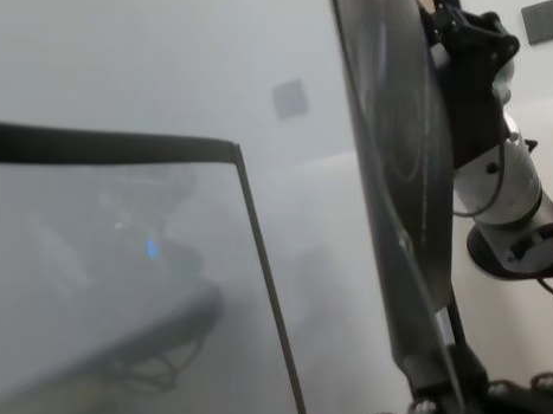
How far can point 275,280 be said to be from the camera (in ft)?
1.63

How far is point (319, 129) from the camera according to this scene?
2.353 feet

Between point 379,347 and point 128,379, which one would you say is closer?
point 128,379

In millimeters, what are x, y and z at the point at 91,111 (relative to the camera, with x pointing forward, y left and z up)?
(322, 83, 43)

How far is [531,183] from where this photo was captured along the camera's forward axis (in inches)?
23.94

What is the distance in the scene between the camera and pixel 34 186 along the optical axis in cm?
27.1

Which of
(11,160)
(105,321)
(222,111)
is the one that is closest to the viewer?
(11,160)

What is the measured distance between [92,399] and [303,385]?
249 mm

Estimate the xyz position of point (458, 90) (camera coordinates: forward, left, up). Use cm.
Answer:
(51.6, -13.0, 8.3)

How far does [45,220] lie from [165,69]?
0.528 ft

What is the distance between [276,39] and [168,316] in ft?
1.19

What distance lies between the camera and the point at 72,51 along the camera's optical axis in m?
0.32

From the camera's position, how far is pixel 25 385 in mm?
240

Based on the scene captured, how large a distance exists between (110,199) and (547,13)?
1.61 metres

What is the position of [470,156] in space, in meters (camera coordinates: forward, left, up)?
(0.564, -0.153, 0.039)

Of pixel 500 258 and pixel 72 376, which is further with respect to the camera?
pixel 500 258

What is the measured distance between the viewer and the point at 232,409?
386 mm

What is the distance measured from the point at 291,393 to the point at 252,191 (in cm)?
14.1

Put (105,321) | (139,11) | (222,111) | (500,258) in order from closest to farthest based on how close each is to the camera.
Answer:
(105,321), (139,11), (222,111), (500,258)

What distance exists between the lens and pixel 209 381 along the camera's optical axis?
36.8cm

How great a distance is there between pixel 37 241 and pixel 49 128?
0.167 ft

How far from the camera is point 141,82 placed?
1.233ft

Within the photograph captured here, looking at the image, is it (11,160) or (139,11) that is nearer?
(11,160)
